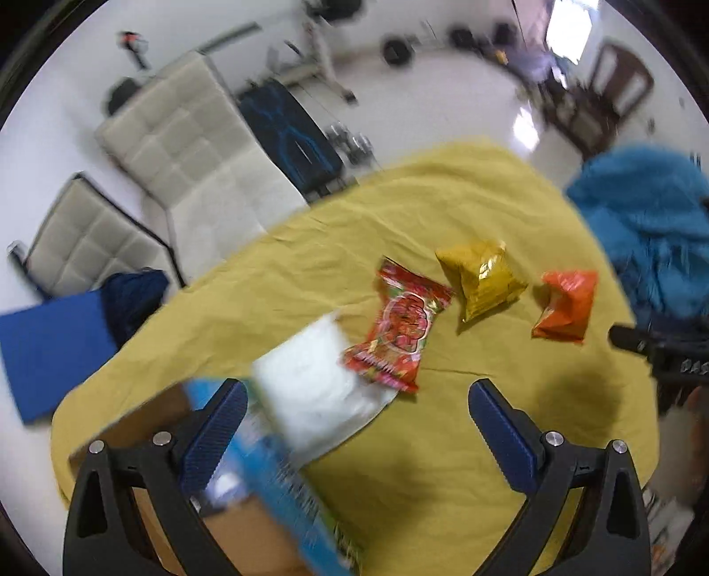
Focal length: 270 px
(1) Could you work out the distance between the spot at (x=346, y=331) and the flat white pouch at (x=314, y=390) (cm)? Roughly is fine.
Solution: 9
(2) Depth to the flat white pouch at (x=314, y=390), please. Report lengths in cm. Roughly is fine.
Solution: 26
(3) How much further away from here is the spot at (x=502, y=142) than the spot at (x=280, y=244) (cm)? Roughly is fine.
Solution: 98
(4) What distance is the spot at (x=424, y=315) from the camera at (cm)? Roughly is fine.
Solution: 31
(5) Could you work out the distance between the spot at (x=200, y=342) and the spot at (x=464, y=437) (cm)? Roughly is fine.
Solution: 35
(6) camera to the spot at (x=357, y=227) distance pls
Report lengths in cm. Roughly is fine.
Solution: 36
